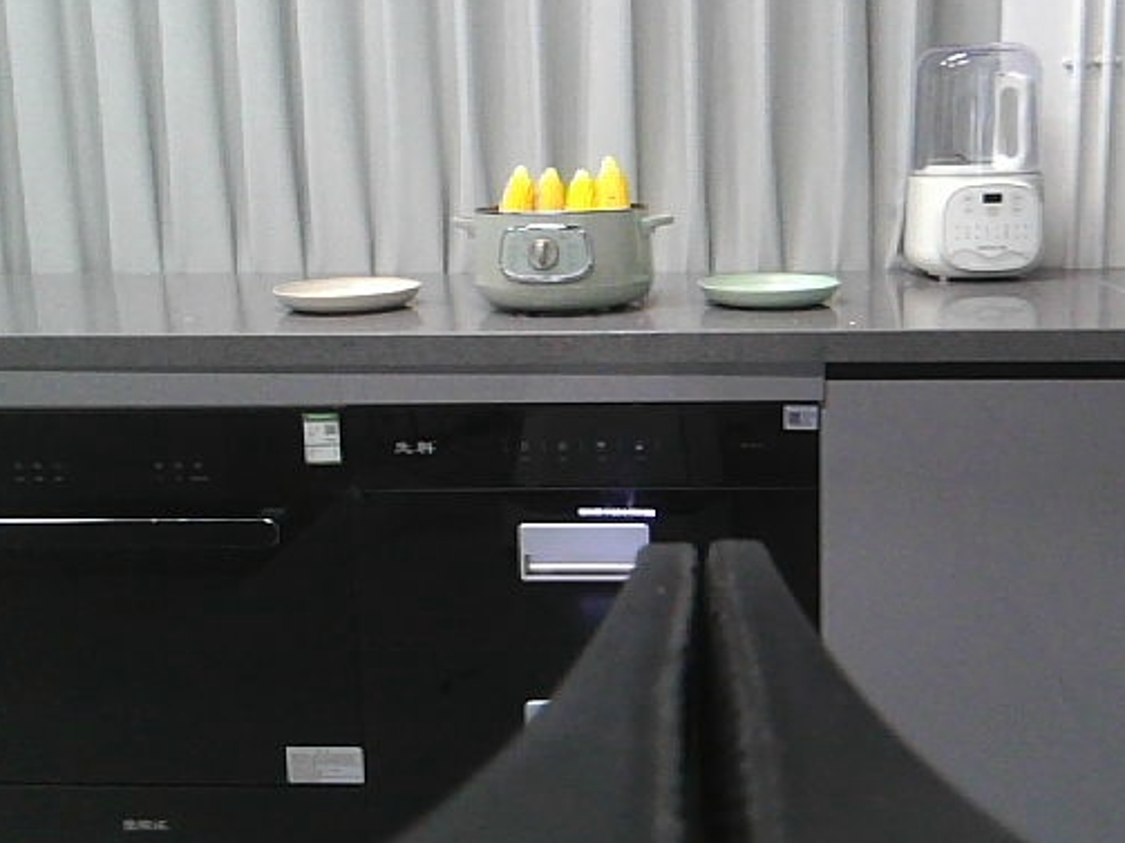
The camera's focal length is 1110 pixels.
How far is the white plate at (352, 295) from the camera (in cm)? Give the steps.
Actual size ≈ 18.7 cm
Edge pixels: (273, 295), (414, 295)
Size in pixels = 414 − 273 = 141 px
Depth = focal length × actual size / size in pixels = 1110 × 18.7 / 141 = 147.2 cm
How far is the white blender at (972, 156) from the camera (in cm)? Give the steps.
Actual size ≈ 35.9 cm
Edge pixels: (972, 45), (972, 276)
Size in pixels = 276 − 45 = 231 px
Depth = focal length × actual size / size in pixels = 1110 × 35.9 / 231 = 172.5 cm
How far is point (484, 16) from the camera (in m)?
1.891
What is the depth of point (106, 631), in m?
1.421
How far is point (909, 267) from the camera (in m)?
1.917
